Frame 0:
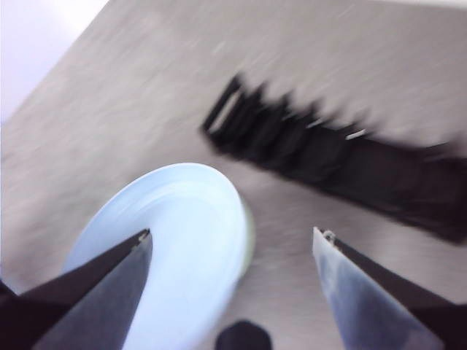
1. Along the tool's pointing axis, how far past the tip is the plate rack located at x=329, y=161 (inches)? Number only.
13.5
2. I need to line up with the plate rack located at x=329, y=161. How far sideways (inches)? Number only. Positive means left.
-5.3
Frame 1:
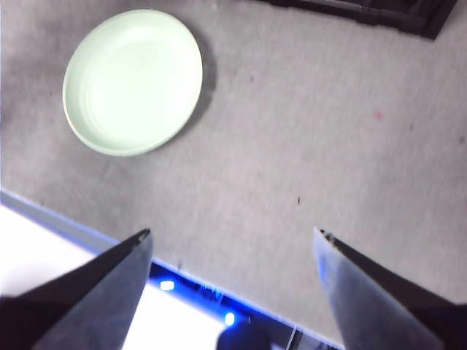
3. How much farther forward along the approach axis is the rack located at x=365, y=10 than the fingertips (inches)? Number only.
12.2
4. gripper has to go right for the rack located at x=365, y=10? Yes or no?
yes
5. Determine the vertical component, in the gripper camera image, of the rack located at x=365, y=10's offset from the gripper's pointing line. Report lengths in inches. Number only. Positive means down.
-4.3
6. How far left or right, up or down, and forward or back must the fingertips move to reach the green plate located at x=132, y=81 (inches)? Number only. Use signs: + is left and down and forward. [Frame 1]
[+5.8, -1.1, +14.1]
